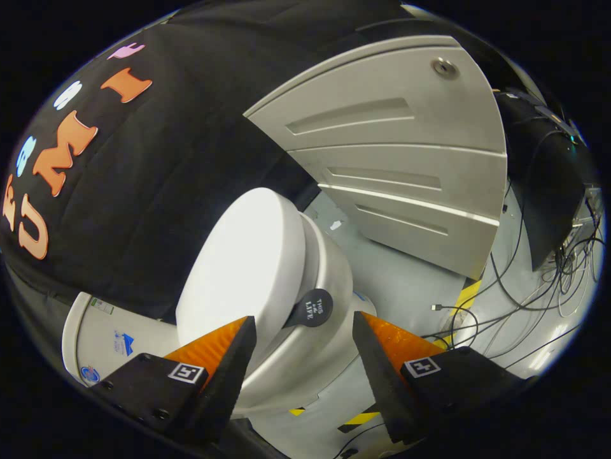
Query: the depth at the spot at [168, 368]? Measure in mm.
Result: The spot at [168, 368] sits about 58 mm away.
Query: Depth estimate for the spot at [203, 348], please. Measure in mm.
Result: 91 mm or so.
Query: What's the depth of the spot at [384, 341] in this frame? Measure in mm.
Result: I'd estimate 99 mm.
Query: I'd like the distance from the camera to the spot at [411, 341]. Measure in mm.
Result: 94 mm, roughly.
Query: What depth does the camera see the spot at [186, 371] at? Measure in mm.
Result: The depth is 59 mm.
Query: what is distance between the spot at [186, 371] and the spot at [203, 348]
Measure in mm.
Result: I get 33 mm.
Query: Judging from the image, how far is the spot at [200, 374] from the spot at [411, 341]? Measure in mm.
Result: My estimate is 114 mm.
